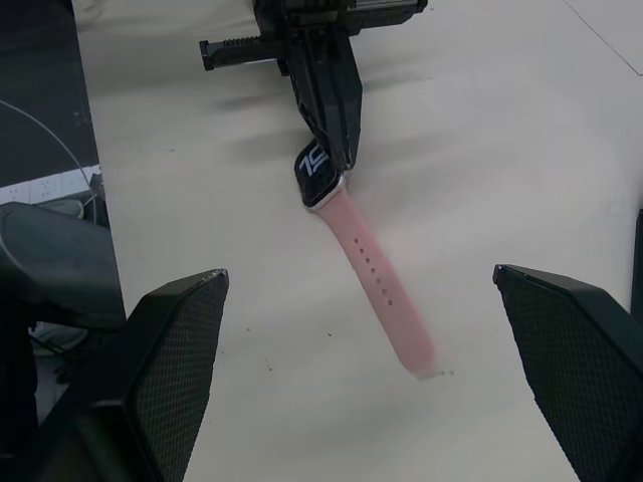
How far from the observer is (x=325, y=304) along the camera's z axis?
20.7cm

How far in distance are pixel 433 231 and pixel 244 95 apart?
155 mm

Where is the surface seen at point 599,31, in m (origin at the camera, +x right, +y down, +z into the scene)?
(0.235, -0.180, 0.334)

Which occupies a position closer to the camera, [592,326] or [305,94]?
[592,326]

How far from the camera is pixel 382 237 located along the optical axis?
0.23m

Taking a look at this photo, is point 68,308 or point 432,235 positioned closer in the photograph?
point 432,235

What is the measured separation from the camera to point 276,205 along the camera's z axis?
231 millimetres

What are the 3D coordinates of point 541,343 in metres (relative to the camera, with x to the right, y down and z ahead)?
(0.046, 0.022, 0.084)

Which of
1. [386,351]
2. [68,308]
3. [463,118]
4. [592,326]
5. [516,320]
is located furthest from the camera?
[68,308]

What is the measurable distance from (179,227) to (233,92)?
10.7 centimetres

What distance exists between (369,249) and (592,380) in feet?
0.52

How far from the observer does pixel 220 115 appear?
0.26 metres

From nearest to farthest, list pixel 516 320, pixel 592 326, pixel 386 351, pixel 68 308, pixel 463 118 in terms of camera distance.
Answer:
1. pixel 592 326
2. pixel 516 320
3. pixel 386 351
4. pixel 463 118
5. pixel 68 308

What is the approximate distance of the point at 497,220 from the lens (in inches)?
9.30

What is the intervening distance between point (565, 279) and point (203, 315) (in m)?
0.08

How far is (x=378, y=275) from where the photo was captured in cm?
21.6

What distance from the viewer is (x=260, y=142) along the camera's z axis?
25.1cm

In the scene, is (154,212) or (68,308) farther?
(68,308)

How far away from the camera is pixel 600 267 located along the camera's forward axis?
228mm

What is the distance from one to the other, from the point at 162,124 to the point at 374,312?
181mm

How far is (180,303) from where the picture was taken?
0.245 ft

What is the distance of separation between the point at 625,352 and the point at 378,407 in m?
0.14

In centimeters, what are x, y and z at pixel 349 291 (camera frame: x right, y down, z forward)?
(1.4, 2.7, 21.1)
